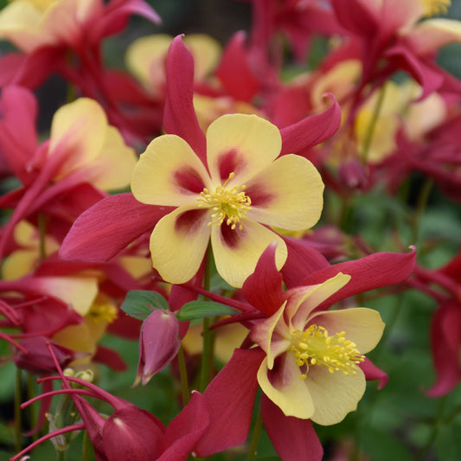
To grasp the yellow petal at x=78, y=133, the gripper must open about 0.7 inches.
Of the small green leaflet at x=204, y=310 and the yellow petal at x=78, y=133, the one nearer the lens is the small green leaflet.
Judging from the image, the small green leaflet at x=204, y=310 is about 0.7 inches long.
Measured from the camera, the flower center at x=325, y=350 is 11.1 inches away.
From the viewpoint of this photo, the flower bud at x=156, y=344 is 10.4 inches away.
